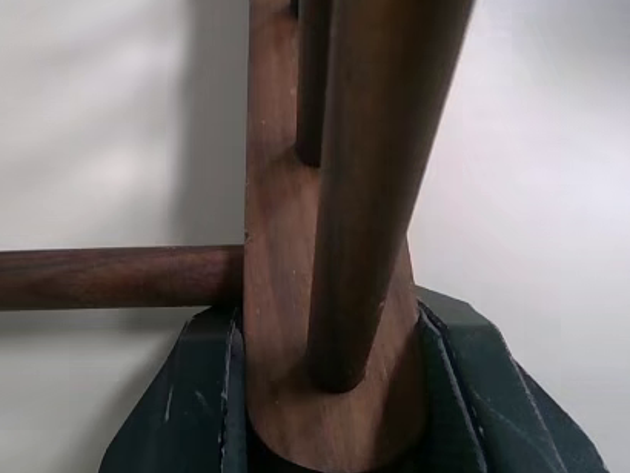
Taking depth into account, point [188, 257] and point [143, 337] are 0.018 meters apart.
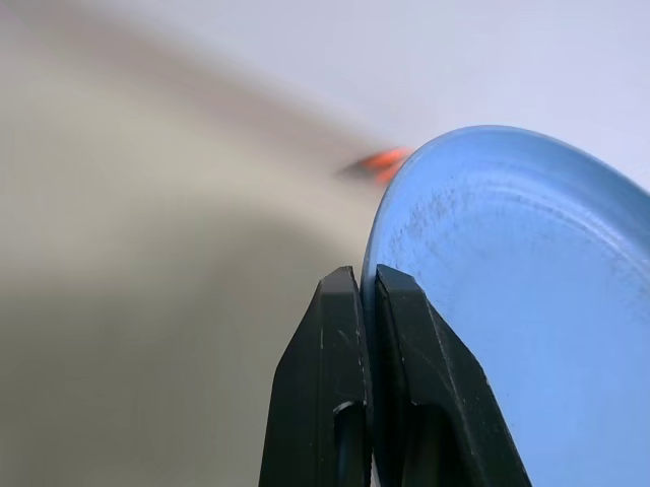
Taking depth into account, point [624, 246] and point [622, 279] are 0.019 meters apart.
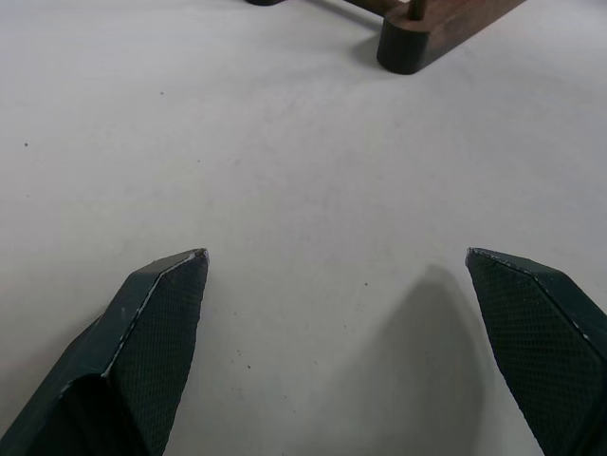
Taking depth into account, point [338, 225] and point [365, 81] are 0.086 meters apart.
